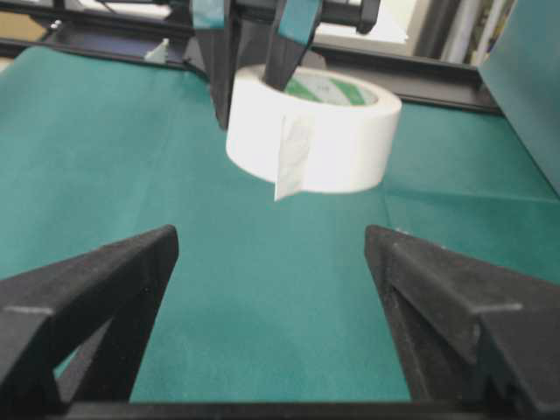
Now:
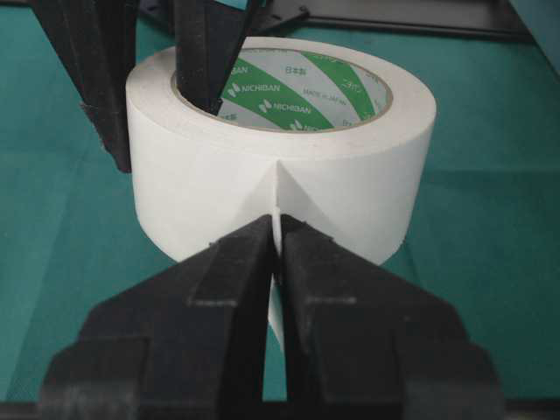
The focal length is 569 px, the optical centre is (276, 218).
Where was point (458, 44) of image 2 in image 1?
[444, 112]
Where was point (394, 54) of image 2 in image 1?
hidden
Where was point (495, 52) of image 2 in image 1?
[473, 120]
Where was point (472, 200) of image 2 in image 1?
[443, 212]
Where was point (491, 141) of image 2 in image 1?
[462, 177]
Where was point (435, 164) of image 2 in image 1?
[417, 187]
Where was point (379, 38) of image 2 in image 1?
hidden
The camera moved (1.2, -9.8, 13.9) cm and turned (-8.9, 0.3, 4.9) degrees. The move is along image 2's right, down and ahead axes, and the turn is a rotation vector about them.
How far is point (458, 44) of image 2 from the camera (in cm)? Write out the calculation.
Match in image 1: (444, 112)
Lens distortion: small
Without the rotation = (444, 112) rotated by (8.9, -0.3, -4.9) degrees = (434, 3)
Shift in y = 3 - 44 = -41 px
Pixels from centre = 3 - 218 = -215 px
Depth = (focal length * move down - pixels from centre * move ahead) / shift = (569 * (-9.8) - (-215) * 13.9) / (-41) = (-5576.2 - (-2988.5)) / (-41) = -2587.7 / (-41) = 63.1 cm
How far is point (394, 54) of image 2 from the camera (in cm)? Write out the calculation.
Match in image 1: hidden, so can't triangulate
Estimated depth ~ 59.8 cm
